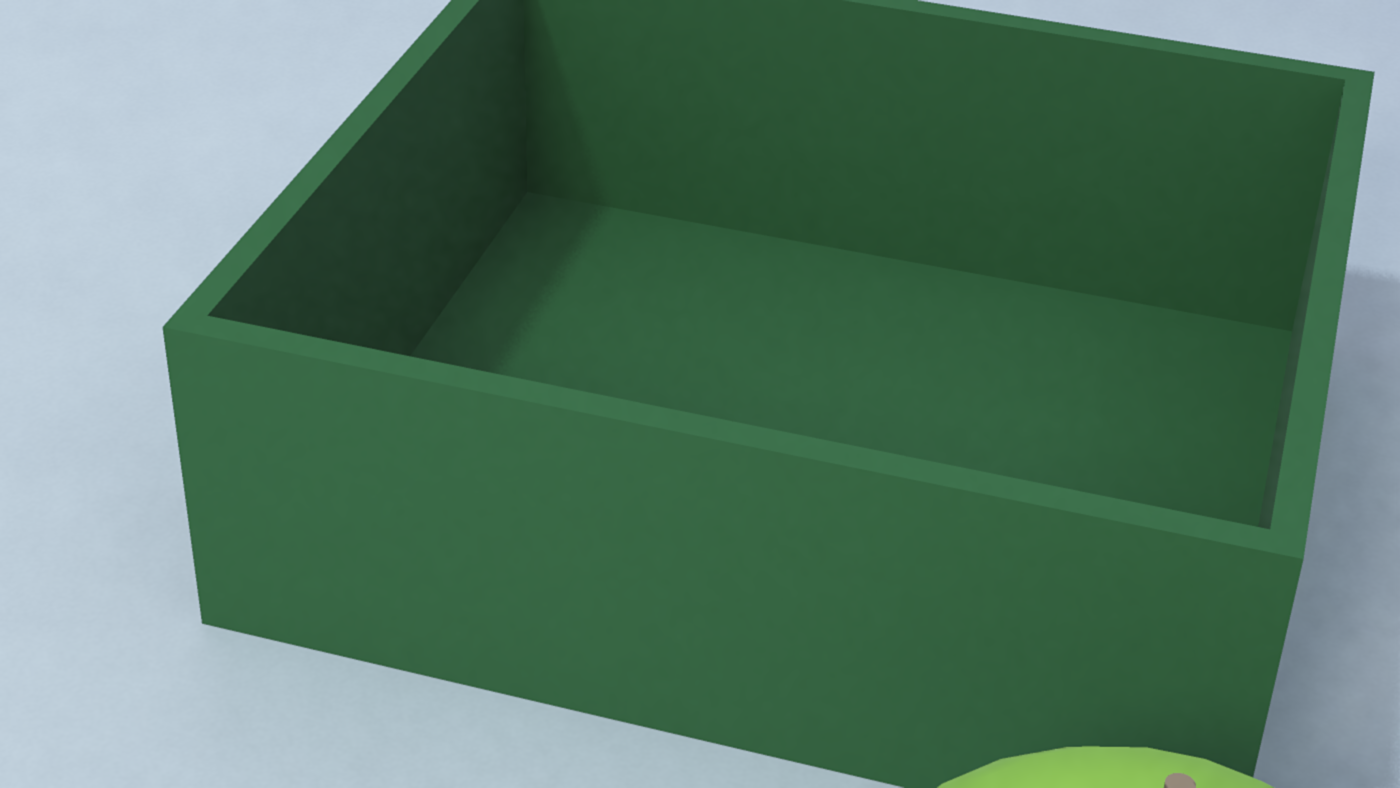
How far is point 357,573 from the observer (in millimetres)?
288

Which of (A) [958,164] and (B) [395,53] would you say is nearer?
(A) [958,164]

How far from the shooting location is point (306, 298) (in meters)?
0.304

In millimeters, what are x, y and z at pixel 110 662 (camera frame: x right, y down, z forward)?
(-75, 34, 295)

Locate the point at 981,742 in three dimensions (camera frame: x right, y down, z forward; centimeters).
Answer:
(3.3, 4.1, 27.3)

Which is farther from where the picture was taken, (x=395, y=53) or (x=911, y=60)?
(x=395, y=53)

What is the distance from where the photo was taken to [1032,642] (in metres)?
0.262

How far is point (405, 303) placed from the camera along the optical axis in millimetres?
340

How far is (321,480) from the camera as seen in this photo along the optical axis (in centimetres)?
28.1

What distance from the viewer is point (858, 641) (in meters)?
0.270

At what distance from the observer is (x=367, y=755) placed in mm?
283

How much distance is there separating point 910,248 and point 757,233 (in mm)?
25

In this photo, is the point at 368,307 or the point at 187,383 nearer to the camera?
the point at 187,383

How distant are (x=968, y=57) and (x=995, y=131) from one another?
0.013 m

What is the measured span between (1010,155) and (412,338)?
0.310ft

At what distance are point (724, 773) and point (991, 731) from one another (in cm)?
3.3

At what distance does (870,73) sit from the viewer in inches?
13.92
